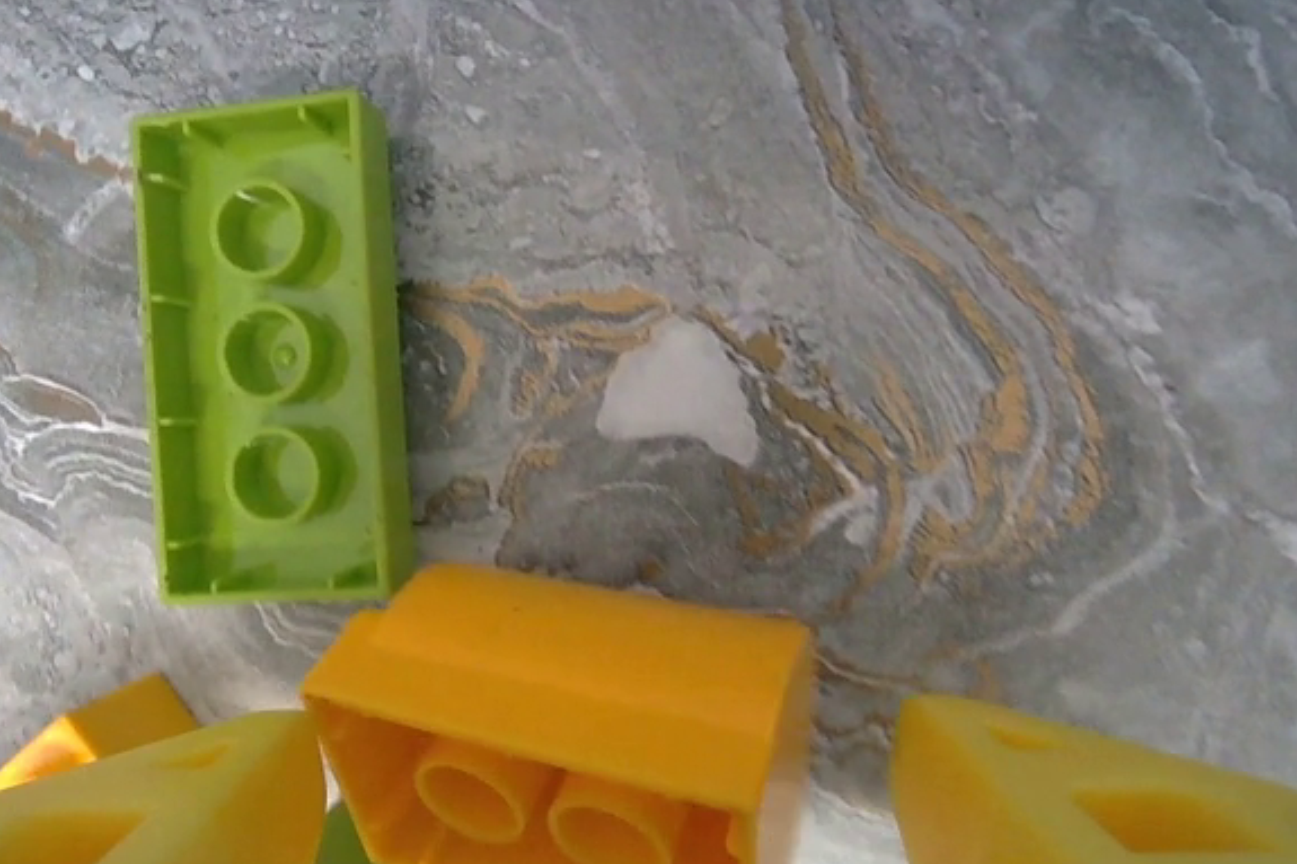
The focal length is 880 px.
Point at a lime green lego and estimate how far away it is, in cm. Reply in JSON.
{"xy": [276, 377], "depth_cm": 11.6}
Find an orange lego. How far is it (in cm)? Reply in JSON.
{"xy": [571, 704], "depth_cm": 8.8}
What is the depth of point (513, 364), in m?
0.12
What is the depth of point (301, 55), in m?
0.12
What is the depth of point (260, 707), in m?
0.13
